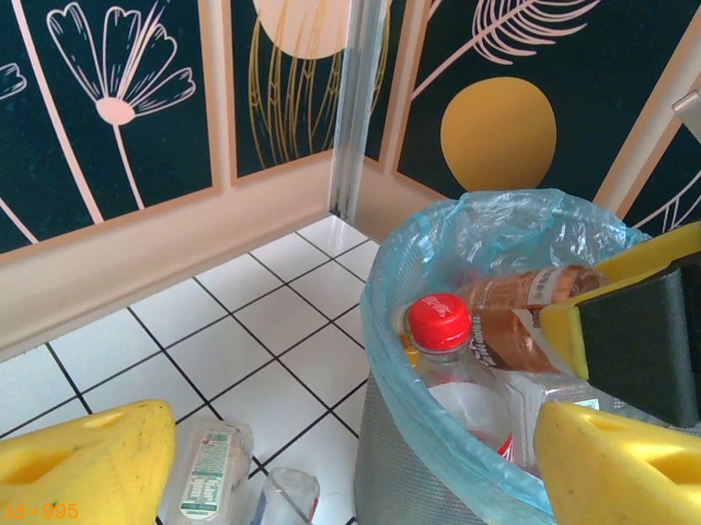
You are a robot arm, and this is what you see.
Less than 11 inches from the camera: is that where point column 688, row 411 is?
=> Yes.
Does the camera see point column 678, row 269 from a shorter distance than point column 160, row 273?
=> Yes.
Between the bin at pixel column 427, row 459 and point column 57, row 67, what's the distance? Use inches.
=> 19.3 inches.
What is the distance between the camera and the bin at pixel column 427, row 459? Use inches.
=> 8.4 inches.
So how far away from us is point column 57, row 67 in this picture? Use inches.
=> 16.9 inches.
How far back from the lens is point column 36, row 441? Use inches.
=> 2.8 inches.
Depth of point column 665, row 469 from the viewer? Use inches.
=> 2.8 inches.
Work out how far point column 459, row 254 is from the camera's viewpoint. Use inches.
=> 13.4 inches.
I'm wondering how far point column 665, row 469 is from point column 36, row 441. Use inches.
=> 4.1 inches.
